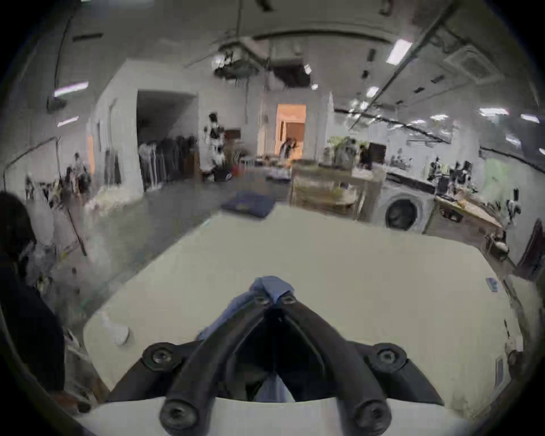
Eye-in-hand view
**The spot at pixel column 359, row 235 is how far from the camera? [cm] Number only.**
79.6

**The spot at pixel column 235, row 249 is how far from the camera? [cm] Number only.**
64.2

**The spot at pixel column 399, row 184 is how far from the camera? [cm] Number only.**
111.9

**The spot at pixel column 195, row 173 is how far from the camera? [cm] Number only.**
431.7

